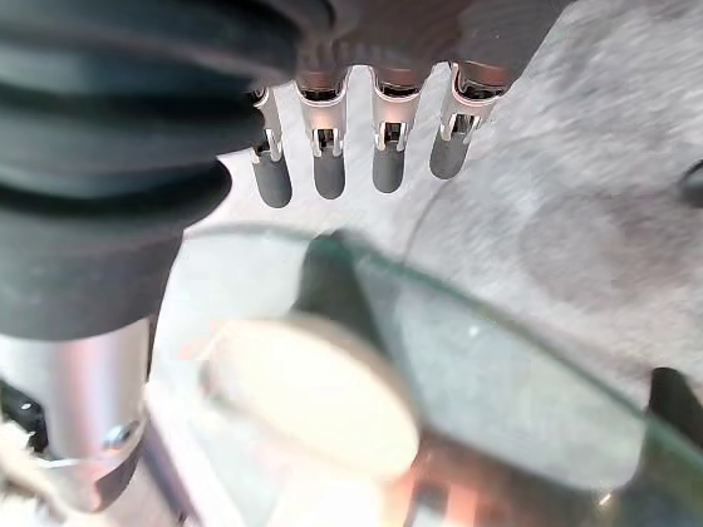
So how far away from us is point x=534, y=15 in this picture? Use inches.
2.6 in
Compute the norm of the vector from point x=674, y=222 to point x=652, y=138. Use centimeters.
12.4 cm
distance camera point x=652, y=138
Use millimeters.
505 mm
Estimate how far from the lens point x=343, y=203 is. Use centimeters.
74.5 cm
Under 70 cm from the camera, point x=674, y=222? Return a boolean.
true
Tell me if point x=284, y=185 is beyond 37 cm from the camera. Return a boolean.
false
